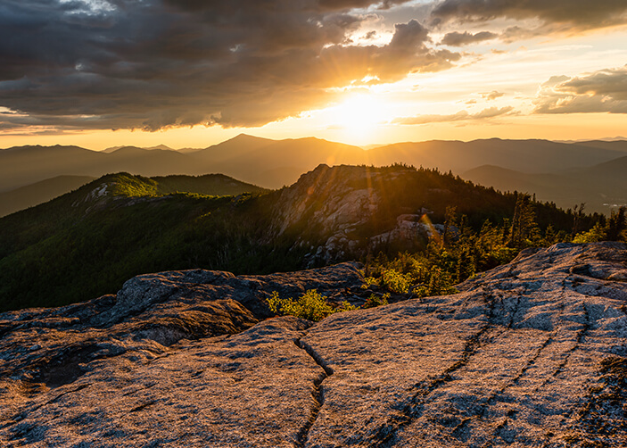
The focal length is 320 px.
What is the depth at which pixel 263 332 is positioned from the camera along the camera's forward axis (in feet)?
45.8

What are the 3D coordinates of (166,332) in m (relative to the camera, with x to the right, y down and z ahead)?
(-6.62, 4.91, 14.02)

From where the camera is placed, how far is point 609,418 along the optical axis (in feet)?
20.1

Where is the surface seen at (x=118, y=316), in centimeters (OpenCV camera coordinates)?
(-1015, 483, 1617)

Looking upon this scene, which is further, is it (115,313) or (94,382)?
(115,313)

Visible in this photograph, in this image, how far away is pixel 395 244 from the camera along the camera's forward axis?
57478 millimetres

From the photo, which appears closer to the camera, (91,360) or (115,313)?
(91,360)

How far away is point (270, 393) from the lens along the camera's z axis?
28.6 ft

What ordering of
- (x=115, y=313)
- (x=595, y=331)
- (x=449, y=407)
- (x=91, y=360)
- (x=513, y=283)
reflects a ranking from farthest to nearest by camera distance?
1. (x=115, y=313)
2. (x=513, y=283)
3. (x=91, y=360)
4. (x=595, y=331)
5. (x=449, y=407)

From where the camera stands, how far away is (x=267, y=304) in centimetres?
1896

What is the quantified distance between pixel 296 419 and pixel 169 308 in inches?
446

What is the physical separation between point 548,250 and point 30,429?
76.6 feet

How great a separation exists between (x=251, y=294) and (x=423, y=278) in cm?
1297

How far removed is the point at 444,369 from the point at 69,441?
9844mm

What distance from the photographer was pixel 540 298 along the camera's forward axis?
1207 centimetres

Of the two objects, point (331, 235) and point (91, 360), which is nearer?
point (91, 360)

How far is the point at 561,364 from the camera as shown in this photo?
8.07m

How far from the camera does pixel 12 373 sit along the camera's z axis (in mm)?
11064

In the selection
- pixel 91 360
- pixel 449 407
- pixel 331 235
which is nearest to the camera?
pixel 449 407

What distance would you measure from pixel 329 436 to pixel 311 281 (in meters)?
16.7

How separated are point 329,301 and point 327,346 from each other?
9.36 metres

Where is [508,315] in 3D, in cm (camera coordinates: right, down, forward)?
(707, 335, 1165)

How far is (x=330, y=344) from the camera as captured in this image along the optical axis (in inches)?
475
